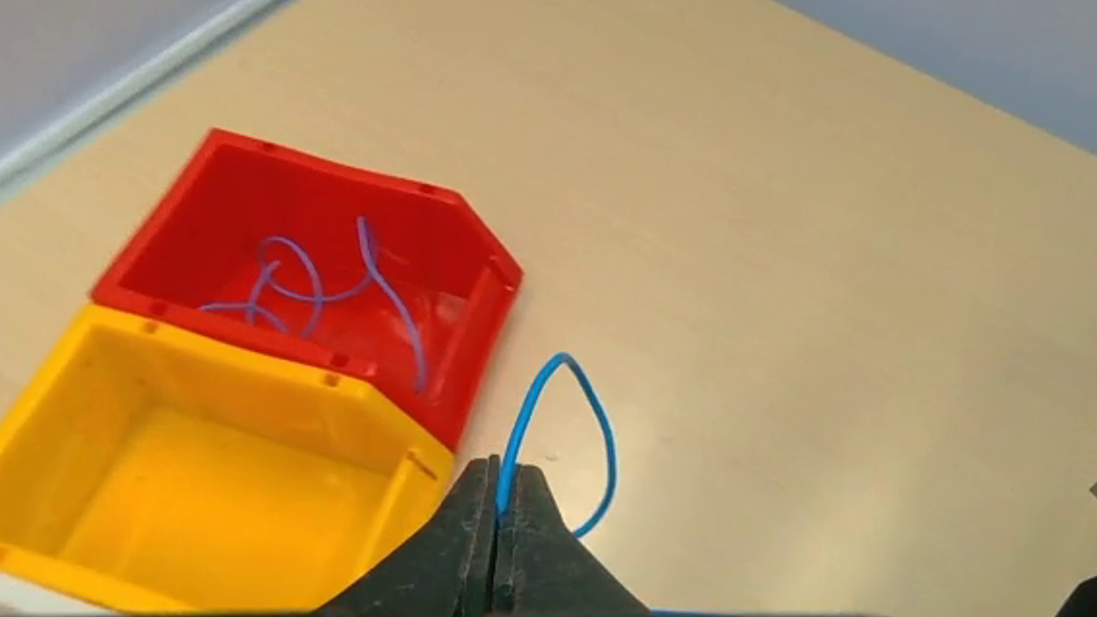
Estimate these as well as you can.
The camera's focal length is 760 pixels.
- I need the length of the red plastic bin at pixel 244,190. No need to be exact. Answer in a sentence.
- From one end to the other, the red plastic bin at pixel 244,190 is roughly 7in.
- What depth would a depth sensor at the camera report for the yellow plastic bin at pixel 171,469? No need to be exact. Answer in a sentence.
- The depth at the yellow plastic bin at pixel 171,469 is 15in.
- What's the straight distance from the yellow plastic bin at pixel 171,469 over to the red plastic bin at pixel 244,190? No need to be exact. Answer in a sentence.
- Measured in 3D, the distance from the yellow plastic bin at pixel 171,469 to the red plastic bin at pixel 244,190 is 6in.
